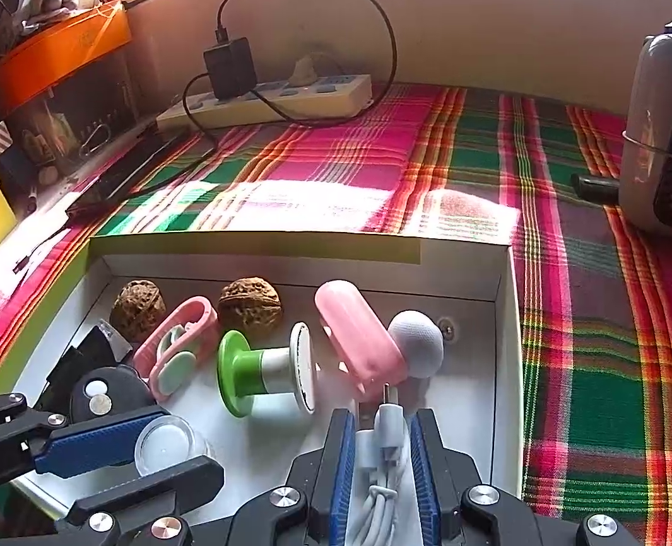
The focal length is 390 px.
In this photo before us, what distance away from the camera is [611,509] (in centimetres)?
9.3

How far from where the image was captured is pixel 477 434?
0.413 feet

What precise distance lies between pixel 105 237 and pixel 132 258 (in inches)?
0.93

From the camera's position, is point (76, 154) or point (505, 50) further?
point (76, 154)

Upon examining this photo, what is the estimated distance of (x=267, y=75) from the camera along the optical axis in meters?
0.478

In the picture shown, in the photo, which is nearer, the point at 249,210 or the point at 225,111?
the point at 249,210

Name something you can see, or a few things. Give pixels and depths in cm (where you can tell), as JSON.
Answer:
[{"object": "white shallow box", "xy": [498, 405]}, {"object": "coiled white cable", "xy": [378, 500]}, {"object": "black charger", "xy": [231, 70], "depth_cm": 38.4}, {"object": "pink case", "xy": [359, 334], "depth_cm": 14.0}]

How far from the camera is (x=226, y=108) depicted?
390 millimetres

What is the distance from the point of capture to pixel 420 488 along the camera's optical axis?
0.084 m

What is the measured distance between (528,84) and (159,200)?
0.405 meters

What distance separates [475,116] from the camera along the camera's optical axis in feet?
1.100

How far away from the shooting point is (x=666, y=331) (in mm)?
140

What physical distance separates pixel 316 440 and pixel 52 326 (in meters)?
0.172

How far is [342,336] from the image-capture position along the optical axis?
140 millimetres

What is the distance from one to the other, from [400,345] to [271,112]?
0.321 meters

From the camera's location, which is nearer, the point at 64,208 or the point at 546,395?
the point at 546,395

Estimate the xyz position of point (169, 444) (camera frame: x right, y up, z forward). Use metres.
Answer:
(-0.061, -0.058, 0.119)

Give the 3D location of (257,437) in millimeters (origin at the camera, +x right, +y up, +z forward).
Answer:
(-32, -63, 141)
